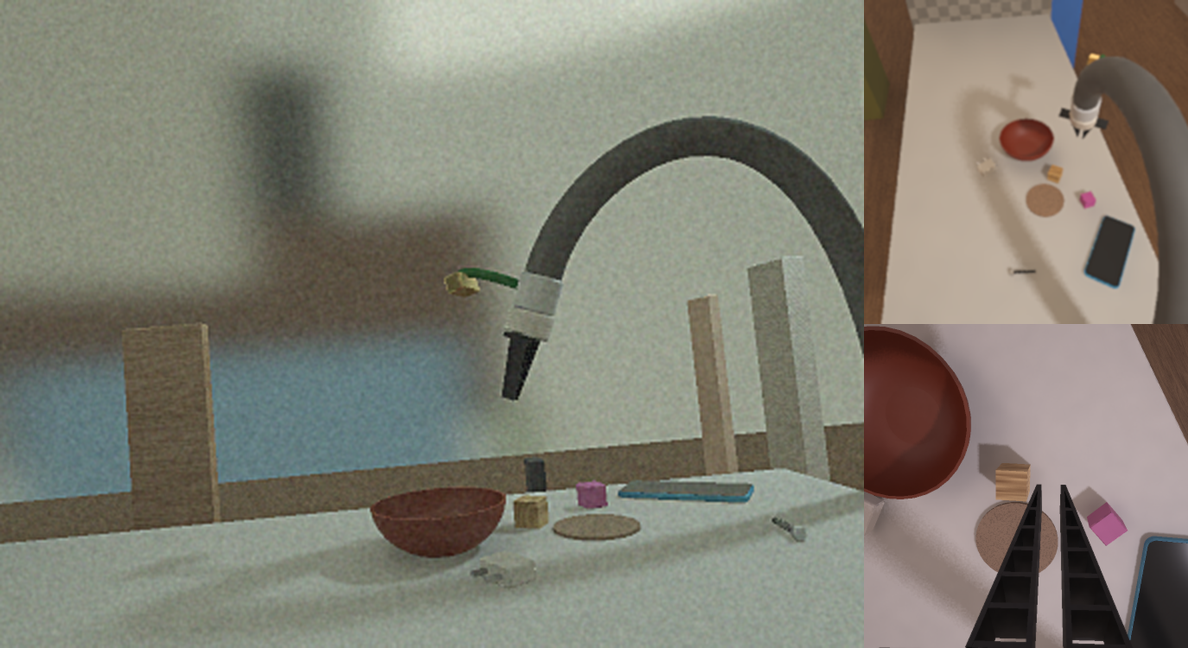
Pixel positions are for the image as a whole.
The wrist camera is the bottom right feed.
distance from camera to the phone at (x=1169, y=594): 31.4 cm
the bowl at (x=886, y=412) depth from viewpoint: 29.3 cm
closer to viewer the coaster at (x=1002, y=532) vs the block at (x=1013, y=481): The block
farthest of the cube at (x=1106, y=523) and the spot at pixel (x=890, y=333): The cube at (x=1106, y=523)
